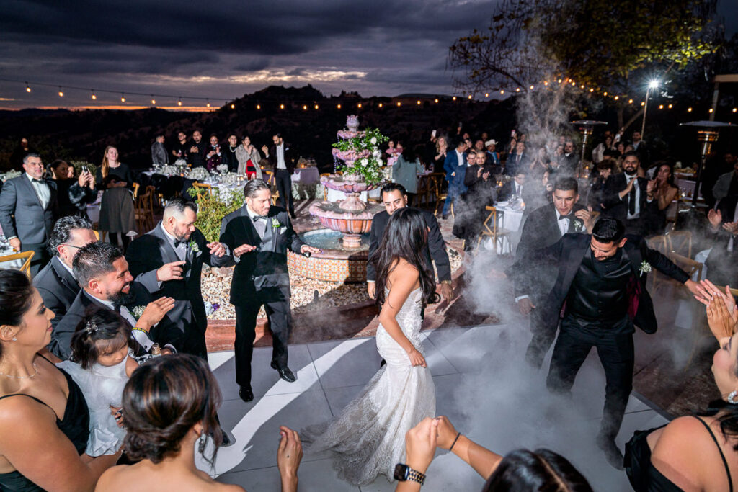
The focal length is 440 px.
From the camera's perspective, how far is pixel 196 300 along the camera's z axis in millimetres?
3418

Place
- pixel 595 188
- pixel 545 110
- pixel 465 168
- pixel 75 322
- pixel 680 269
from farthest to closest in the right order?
pixel 545 110 > pixel 465 168 > pixel 595 188 > pixel 680 269 > pixel 75 322

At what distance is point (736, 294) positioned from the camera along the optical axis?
12.5 ft

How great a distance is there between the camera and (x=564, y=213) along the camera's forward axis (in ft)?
13.6

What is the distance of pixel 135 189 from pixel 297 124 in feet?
50.1

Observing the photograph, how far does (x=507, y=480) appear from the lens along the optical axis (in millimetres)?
1162

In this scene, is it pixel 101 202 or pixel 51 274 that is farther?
pixel 101 202

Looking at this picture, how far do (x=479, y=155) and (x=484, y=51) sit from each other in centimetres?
826

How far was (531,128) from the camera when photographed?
1692 cm

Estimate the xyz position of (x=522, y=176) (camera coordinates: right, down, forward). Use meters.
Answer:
(3.04, -1.37, 8.73)

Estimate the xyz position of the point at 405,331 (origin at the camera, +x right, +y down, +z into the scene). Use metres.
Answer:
(0.25, 0.58, 2.99)

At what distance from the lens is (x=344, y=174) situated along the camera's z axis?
7.55 metres

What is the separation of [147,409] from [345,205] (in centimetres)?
631

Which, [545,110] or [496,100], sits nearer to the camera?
[545,110]

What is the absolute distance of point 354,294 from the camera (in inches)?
257

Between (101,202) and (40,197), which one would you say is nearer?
(40,197)

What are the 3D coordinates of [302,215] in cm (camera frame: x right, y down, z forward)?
(-173, -79, 1141)

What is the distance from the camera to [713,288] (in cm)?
267

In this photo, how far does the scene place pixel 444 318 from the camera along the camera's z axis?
5.71 meters

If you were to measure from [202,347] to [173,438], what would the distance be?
7.30ft

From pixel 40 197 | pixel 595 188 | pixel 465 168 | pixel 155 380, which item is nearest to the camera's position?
pixel 155 380

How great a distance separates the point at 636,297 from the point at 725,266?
2429 millimetres

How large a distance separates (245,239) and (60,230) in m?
1.36
